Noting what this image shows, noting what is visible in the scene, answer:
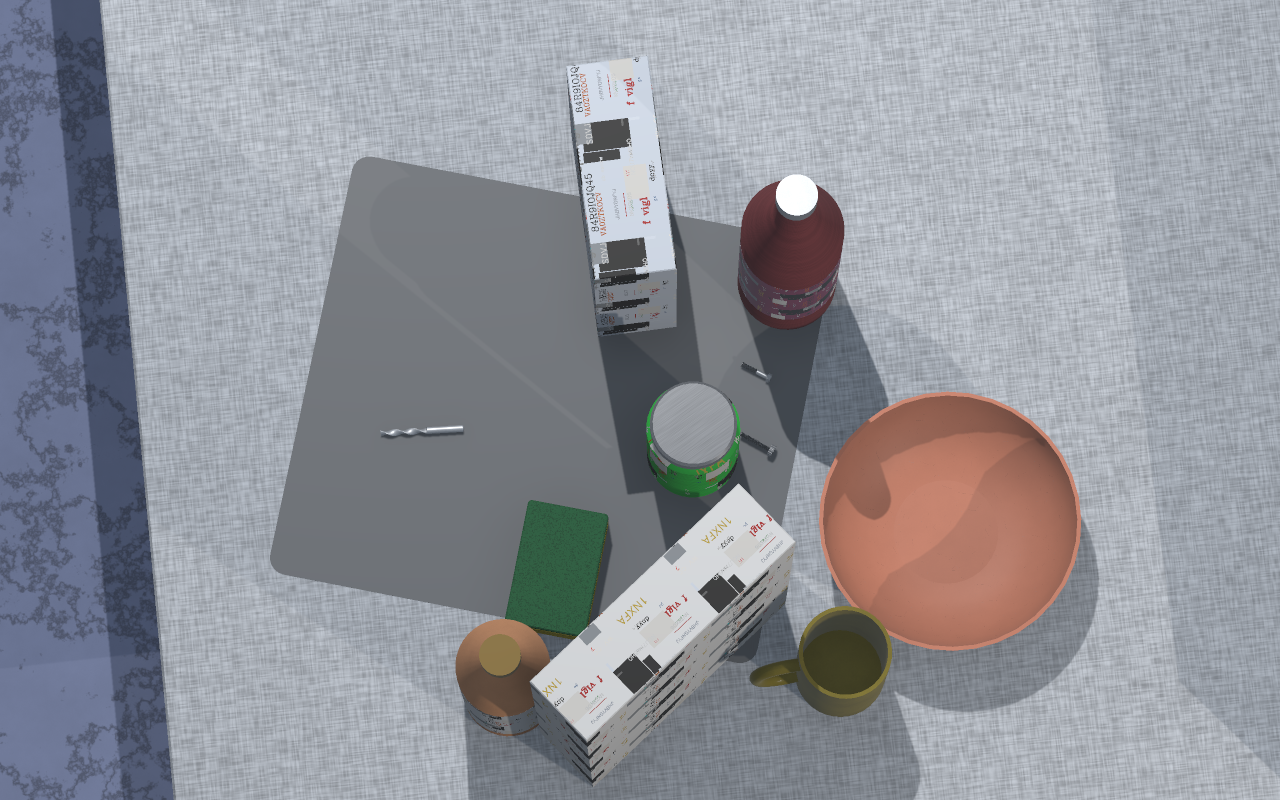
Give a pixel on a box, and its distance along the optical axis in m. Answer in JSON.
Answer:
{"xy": [664, 635], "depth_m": 3.437}

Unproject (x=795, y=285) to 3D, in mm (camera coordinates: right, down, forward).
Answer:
(114, -84, 3630)

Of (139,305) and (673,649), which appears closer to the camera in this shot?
(673,649)

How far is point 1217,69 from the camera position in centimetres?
383.0

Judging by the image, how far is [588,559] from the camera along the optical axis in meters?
3.733

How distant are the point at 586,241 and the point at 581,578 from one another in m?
0.255

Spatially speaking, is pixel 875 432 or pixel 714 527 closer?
pixel 714 527

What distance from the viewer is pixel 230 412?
149.00 inches

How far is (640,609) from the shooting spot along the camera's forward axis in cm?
344.0

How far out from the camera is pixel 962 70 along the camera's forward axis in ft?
12.567

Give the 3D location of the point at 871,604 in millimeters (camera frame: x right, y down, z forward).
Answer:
(175, 154, 3726)

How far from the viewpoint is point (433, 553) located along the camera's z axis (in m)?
3.764

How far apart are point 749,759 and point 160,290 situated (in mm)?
580

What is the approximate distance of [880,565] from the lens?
3.753m

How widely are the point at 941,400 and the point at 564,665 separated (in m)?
0.451

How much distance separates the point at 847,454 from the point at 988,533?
0.128 meters

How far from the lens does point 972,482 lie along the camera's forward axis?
376.7 cm
